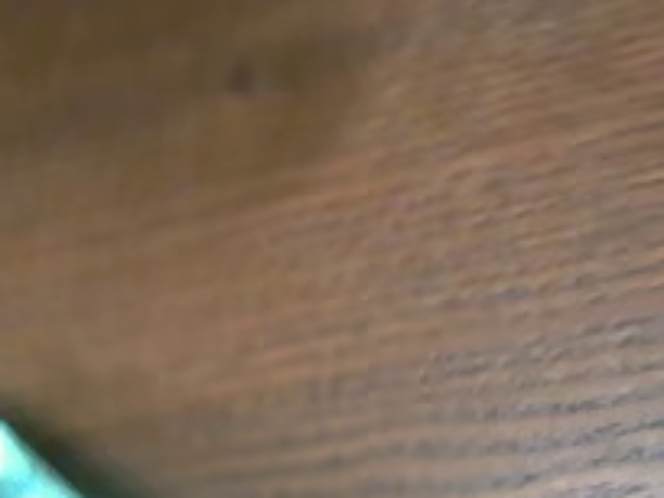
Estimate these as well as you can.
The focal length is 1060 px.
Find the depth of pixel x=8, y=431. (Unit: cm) 17.5 cm
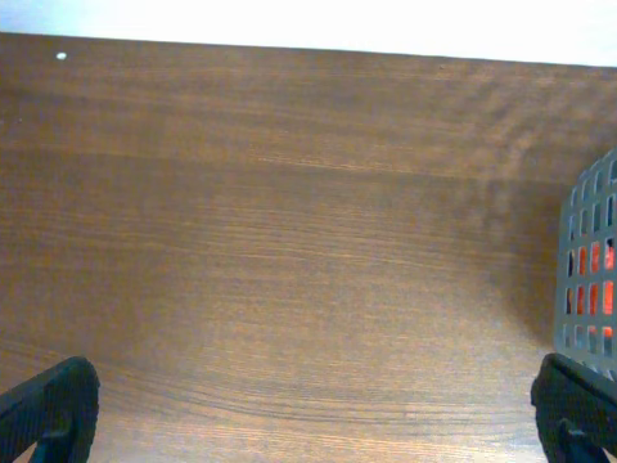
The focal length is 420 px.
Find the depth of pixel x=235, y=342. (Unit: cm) 44.0 cm
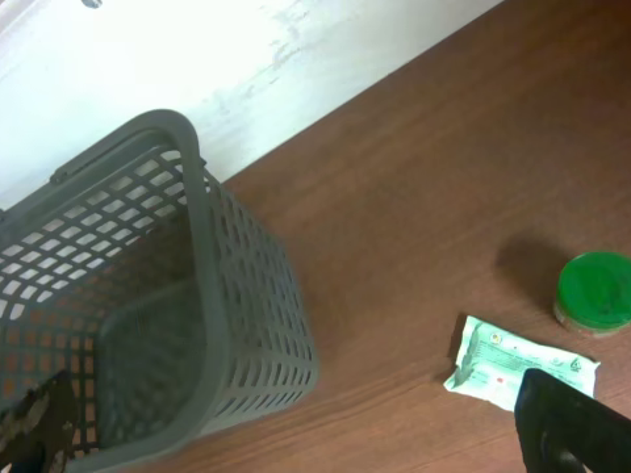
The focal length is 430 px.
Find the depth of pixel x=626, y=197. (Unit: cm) 46.6 cm
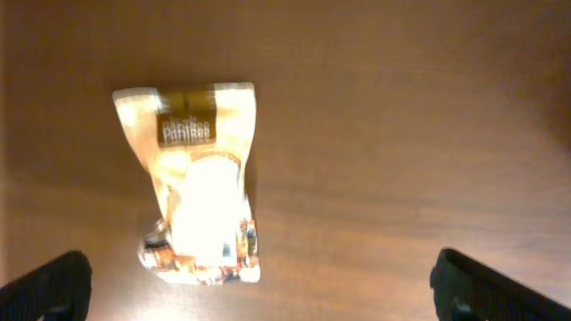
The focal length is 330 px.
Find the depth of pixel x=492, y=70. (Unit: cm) 33.1 cm
